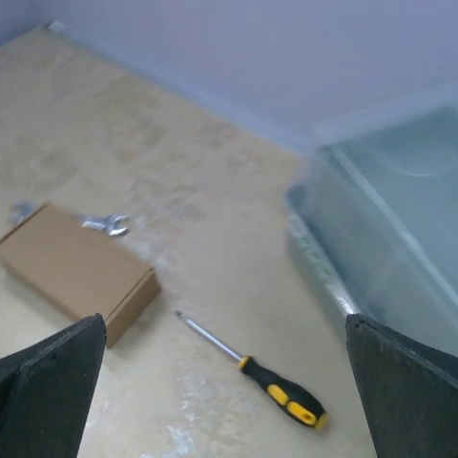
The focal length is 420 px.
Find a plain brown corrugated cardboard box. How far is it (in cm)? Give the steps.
Position in the image: (70, 261)
Opposite edges: (20, 223), (139, 314)
Size in pixels = √((139 − 20)² + (314 − 223)²) = 150 px
Real size ≈ 18.6 cm
Distance = focal length × real size / size in pixels = 420 × 18.6 / 150 = 52.1 cm
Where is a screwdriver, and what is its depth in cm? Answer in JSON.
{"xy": [298, 403], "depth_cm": 41.3}
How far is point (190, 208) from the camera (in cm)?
58.8
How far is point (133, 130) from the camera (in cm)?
68.1
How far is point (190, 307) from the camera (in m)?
0.502
